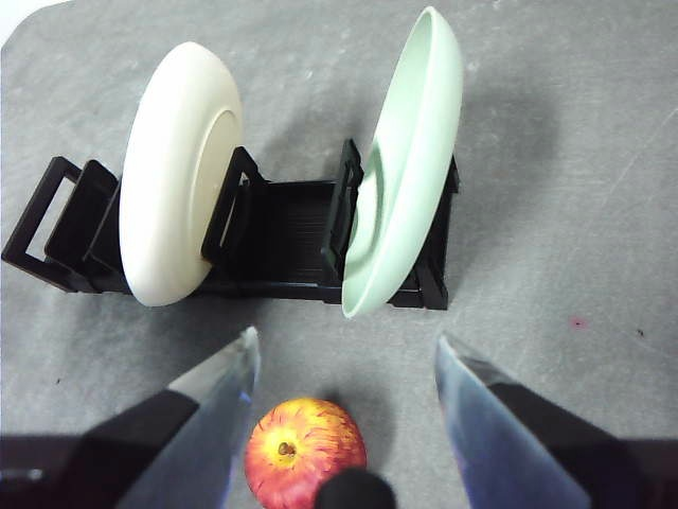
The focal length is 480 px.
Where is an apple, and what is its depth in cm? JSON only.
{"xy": [307, 439], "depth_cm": 28.5}
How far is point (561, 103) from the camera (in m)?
0.413
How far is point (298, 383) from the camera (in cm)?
37.6
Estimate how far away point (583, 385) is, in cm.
30.9
